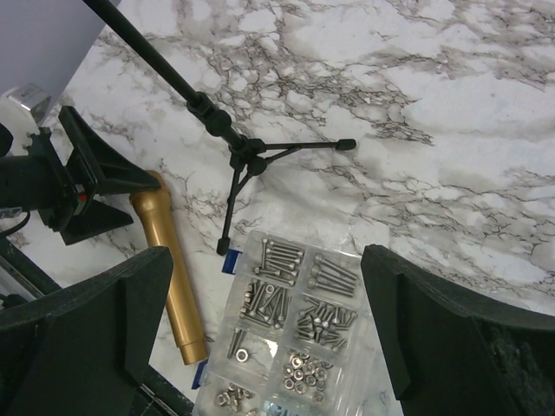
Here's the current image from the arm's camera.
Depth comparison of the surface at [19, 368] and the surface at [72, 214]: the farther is the surface at [72, 214].
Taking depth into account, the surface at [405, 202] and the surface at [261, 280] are seven inches apart.
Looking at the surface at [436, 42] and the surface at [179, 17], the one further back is the surface at [179, 17].
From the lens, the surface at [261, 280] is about fifteen inches away.
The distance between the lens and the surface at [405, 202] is fourteen inches.
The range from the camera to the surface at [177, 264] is fifteen inches.
